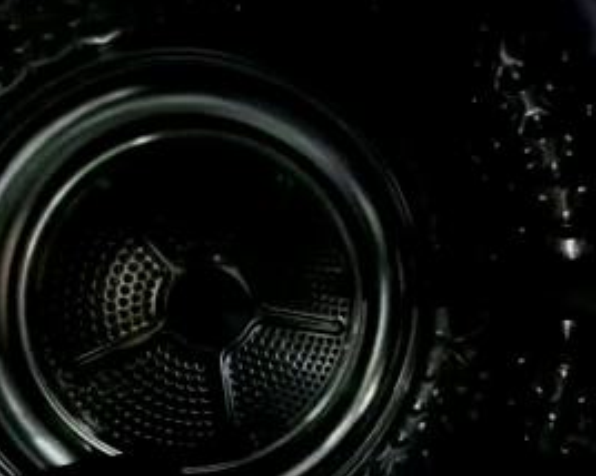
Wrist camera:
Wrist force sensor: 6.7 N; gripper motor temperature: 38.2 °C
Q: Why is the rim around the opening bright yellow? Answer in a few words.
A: It isn't yellow; it's silvery grey.
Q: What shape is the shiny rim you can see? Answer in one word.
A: Round
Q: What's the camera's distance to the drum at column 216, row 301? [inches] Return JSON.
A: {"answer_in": 15.0}
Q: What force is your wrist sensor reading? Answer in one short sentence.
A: My wrist force sensor reads 6.7 N.
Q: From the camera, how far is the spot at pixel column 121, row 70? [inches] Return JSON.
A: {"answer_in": 12.3}
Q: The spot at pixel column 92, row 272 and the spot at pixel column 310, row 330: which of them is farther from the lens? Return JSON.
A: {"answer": "spot at pixel column 310, row 330"}
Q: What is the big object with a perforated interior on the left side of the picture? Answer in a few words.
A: A metal washer or dryer drum
